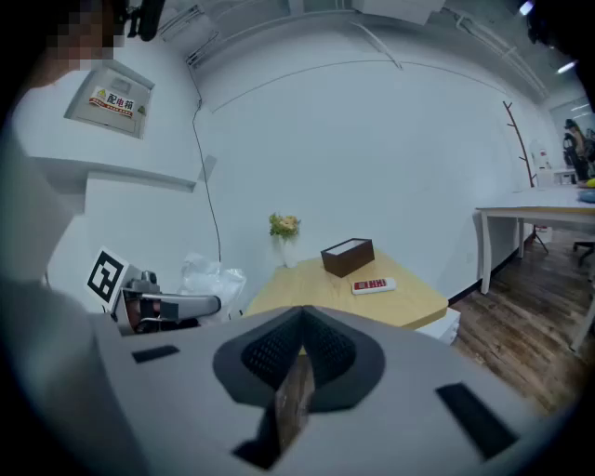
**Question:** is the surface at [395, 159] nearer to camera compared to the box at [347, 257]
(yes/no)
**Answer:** No.

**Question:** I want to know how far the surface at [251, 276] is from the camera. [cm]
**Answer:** 93.9

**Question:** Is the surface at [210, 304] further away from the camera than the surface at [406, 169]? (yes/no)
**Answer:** No.

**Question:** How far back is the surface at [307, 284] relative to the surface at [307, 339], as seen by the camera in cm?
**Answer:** 46.3

